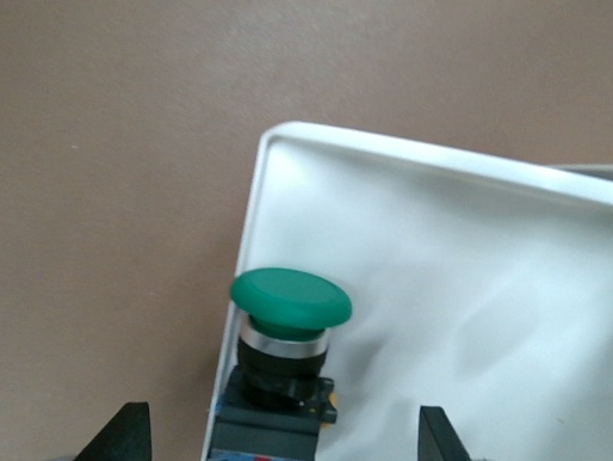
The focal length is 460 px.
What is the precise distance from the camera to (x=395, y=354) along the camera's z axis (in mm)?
186

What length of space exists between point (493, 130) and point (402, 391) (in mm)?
136

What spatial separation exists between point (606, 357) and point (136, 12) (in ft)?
0.84

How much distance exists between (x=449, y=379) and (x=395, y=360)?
0.078 feet

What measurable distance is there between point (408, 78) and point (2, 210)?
0.705 feet

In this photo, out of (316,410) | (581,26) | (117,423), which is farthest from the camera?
(581,26)

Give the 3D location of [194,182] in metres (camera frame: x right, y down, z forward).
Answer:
(-0.056, -0.024, 0.236)

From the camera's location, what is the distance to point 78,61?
0.23m

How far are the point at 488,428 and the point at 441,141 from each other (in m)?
0.14

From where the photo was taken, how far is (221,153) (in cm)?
23.4

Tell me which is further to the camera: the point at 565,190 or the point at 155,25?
the point at 155,25

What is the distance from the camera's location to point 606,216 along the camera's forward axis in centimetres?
16.3

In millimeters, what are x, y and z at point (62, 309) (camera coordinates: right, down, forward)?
(-130, 42, 247)

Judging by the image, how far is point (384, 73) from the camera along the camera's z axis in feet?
0.75

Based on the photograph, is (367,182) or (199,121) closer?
(367,182)

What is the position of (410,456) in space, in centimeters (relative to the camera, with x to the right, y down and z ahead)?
(4.5, 9.9, 19.5)

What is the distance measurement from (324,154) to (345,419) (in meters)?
0.11

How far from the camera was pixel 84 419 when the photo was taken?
25.7 cm

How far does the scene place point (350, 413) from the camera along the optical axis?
7.58 inches

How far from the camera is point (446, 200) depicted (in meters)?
0.17

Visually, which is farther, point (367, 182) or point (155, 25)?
point (155, 25)

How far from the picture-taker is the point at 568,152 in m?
0.23

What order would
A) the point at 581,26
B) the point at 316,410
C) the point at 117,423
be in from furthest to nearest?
1. the point at 581,26
2. the point at 316,410
3. the point at 117,423
